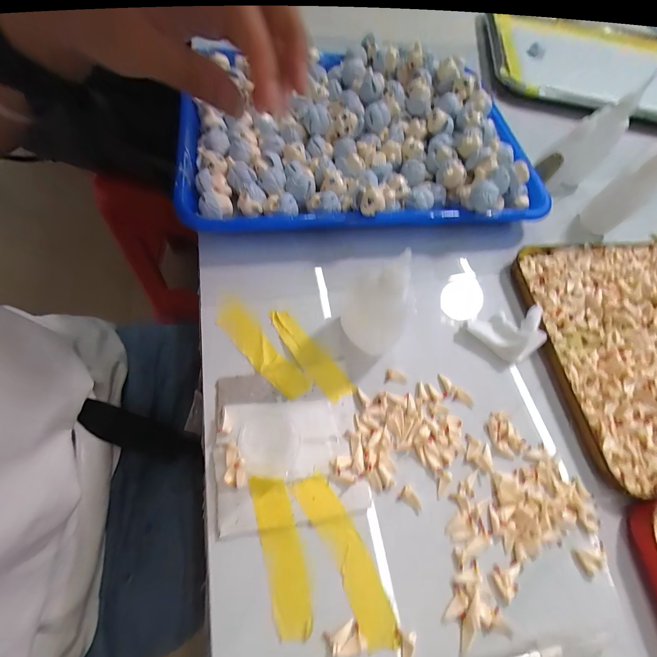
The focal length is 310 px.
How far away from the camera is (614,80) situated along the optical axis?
0.516 metres

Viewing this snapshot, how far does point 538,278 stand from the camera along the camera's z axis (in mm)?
266

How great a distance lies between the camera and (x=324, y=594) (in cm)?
16.8

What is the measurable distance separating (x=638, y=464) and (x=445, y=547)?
147mm

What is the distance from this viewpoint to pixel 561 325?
252 mm

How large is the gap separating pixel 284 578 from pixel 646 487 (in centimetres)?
23.8

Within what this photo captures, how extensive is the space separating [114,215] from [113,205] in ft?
0.085

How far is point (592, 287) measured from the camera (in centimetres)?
26.3

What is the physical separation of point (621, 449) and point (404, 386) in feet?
0.490

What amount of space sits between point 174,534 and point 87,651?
0.320 feet

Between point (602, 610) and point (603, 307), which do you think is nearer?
point (602, 610)

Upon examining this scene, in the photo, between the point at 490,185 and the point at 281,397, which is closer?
the point at 281,397

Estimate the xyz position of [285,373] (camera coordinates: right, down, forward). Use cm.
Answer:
(-3.0, 3.2, 21.6)

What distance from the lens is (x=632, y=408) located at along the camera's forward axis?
21.7 centimetres

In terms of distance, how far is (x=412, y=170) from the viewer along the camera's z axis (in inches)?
11.06

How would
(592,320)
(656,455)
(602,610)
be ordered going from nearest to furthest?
(602,610) → (656,455) → (592,320)

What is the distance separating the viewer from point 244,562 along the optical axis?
6.72 inches

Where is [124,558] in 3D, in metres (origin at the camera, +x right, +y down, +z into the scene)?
(-0.189, 0.213, 0.285)

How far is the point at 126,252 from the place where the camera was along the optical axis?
0.745 m

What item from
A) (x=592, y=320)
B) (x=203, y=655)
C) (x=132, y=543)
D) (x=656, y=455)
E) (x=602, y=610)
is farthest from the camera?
(x=203, y=655)

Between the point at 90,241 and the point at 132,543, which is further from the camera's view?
the point at 90,241

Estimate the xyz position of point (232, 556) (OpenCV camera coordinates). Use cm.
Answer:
(-5.3, 12.7, 17.1)

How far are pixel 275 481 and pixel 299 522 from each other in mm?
28
